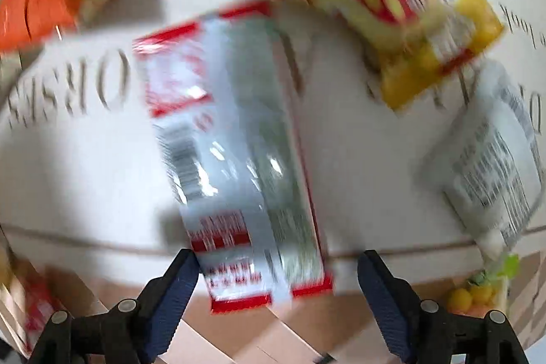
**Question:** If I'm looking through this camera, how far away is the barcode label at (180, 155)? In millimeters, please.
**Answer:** The distance between the lens and the barcode label at (180, 155) is 111 mm.

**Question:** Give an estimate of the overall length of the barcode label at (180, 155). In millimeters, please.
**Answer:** The span of the barcode label at (180, 155) along its longest direction is 35 mm.

